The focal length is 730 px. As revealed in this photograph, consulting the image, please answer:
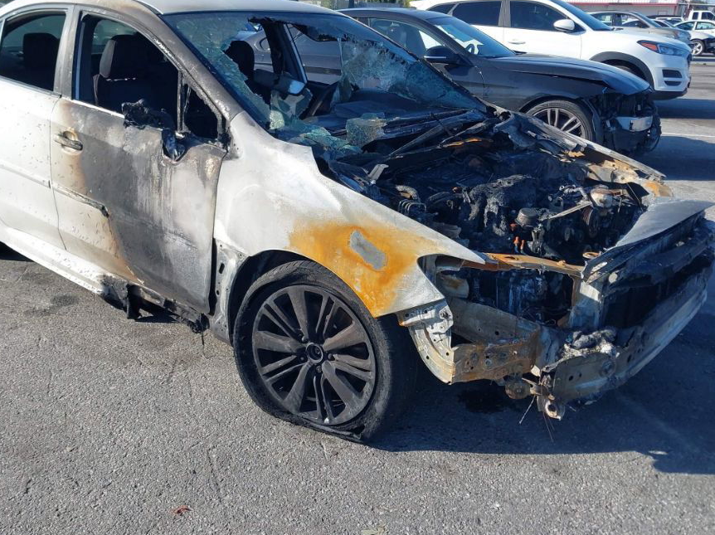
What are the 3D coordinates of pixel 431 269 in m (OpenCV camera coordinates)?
(0.29, 0.01, 2.85)

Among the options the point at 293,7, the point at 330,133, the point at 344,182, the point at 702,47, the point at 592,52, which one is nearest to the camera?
the point at 344,182

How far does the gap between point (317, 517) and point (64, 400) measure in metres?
1.52

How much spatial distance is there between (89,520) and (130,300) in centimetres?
144

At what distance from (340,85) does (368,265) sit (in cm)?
207

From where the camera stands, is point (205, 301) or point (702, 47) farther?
point (702, 47)

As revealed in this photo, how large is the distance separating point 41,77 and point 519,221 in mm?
2981

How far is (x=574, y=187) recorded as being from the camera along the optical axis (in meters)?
3.77

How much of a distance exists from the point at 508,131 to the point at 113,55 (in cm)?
234

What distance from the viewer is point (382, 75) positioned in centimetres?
468

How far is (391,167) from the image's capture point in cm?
363

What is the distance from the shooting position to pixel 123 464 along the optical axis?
311 centimetres

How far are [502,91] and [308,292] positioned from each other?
219 inches

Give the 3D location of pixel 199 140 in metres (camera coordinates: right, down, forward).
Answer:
(-0.75, -0.60, 3.42)

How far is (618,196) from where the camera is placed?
3803mm

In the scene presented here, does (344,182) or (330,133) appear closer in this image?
(344,182)

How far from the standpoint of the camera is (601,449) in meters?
3.35

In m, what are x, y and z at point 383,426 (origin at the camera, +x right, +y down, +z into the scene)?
(0.11, 0.69, 3.17)

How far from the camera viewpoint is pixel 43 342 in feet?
13.5

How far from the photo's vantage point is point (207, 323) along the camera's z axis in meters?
3.67

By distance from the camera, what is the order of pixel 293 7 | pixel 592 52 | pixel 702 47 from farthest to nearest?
pixel 702 47 > pixel 592 52 > pixel 293 7

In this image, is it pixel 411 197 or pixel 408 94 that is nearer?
pixel 411 197

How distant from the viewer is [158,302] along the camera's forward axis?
3828 mm
